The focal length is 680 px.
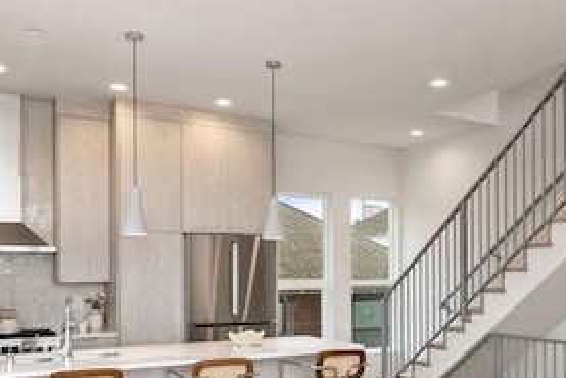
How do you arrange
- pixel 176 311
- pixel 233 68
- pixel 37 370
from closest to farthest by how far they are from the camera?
1. pixel 37 370
2. pixel 233 68
3. pixel 176 311

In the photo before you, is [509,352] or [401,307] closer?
[509,352]

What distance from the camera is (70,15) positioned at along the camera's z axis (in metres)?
4.61

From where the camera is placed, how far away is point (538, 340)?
5176mm

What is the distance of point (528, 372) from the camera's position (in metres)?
6.13

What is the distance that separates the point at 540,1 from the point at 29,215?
15.6 feet

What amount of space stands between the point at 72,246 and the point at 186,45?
2.42 meters

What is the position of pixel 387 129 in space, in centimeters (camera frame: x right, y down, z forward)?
(116, -63, 753)

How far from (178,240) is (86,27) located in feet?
7.88

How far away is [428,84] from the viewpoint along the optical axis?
5.77 metres

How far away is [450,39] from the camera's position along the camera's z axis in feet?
15.6

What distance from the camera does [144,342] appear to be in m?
6.36

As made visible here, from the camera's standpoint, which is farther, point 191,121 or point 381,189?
point 381,189

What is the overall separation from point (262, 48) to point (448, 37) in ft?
4.27

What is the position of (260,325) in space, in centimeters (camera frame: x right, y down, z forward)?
(-22, 137, 678)

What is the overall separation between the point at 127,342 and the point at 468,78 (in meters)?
3.79

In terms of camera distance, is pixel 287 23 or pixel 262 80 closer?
pixel 287 23

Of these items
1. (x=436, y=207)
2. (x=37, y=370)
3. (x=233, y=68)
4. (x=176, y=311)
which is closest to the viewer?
(x=37, y=370)

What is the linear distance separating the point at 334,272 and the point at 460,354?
243 centimetres

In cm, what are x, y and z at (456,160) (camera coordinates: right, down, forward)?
(198, -32, 767)

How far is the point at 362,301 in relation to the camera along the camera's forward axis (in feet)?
27.2

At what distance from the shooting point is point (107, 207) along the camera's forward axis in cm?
664

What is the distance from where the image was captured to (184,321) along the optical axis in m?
6.55
